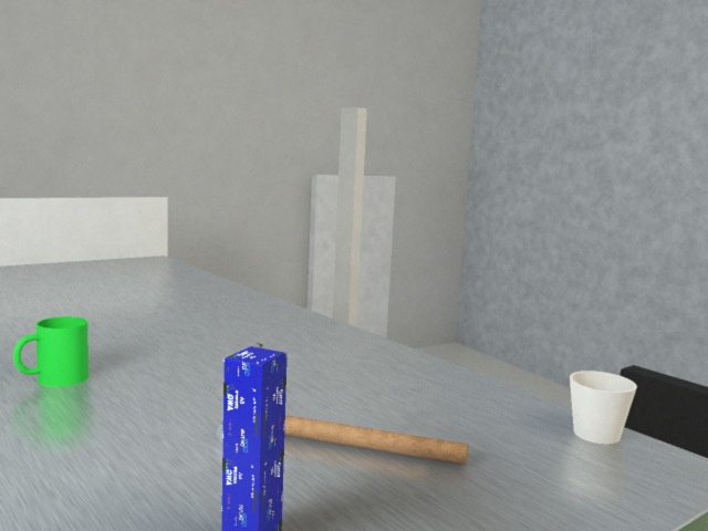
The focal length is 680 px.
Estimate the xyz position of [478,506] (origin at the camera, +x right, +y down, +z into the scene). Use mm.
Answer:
(134, 259, 735)

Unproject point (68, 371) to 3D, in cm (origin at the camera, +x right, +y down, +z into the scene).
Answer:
(-42.9, 15.8, 102.4)

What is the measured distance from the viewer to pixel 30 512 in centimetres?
68.1

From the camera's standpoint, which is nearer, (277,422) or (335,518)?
(277,422)

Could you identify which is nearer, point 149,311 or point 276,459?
point 276,459

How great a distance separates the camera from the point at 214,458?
0.816m

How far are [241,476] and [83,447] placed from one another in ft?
1.028

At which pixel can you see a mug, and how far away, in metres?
(58,351), 1.014 metres

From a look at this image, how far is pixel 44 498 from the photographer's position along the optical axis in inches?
27.92

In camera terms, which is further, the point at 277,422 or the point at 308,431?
the point at 308,431

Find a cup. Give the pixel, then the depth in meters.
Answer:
[600, 406], 0.894 meters

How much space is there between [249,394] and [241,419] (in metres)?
0.026

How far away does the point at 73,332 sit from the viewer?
1020mm

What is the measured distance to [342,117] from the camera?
220.6 centimetres

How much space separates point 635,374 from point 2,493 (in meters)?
1.965

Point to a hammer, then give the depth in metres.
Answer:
[373, 439], 0.847 metres

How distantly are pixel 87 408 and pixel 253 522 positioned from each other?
1.418 ft

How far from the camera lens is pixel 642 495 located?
0.776 m

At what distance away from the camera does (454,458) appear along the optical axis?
822mm

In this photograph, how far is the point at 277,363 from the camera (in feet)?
2.010
